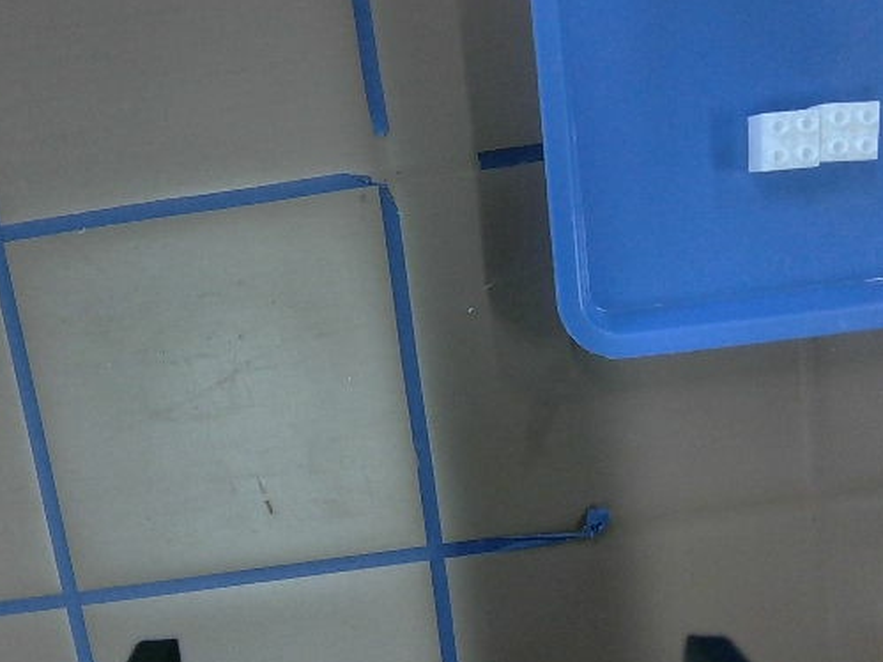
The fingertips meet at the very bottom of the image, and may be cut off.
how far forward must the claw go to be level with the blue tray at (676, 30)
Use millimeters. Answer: 332 millimeters.
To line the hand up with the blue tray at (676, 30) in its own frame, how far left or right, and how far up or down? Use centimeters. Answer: Right: 16.2 centimeters, up: 20.8 centimeters.
